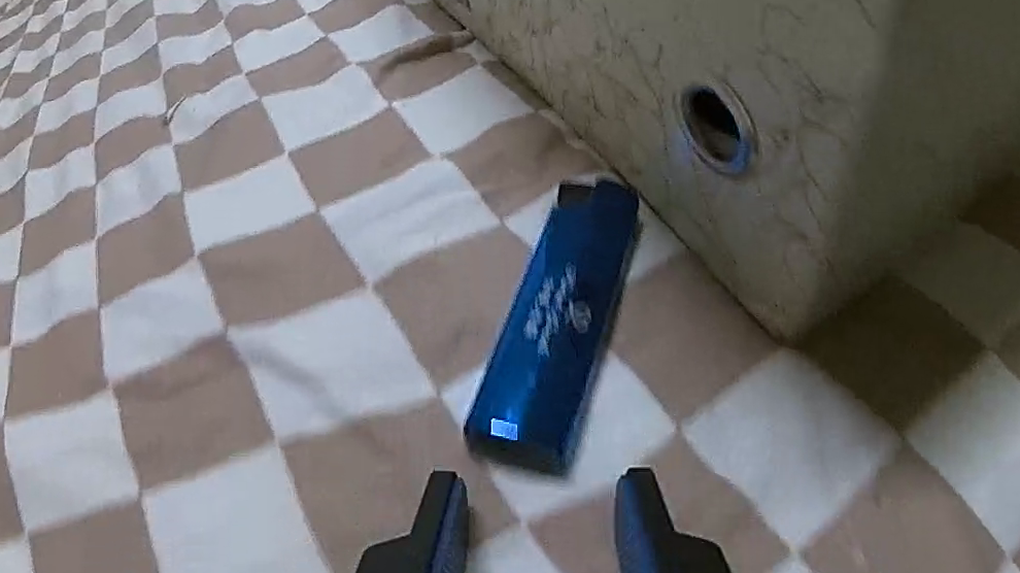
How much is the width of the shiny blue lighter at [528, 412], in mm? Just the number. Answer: 22
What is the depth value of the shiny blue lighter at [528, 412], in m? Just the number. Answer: 0.128
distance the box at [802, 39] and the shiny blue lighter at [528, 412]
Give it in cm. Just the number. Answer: 8.7
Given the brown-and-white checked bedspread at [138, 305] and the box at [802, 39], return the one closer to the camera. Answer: box
